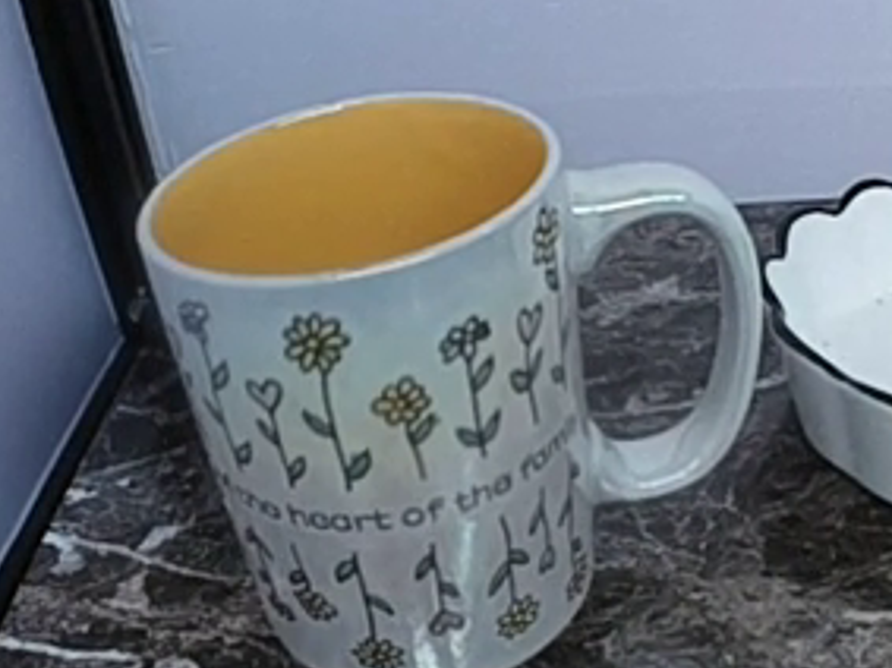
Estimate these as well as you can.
With the gripper opened to 7 cm, will the mug at (335, 335) fit between the fingers?
a) Yes
b) No
b
depth of the mug at (335, 335)
a) 19 cm
b) 52 cm
c) 86 cm
d) 31 cm
a
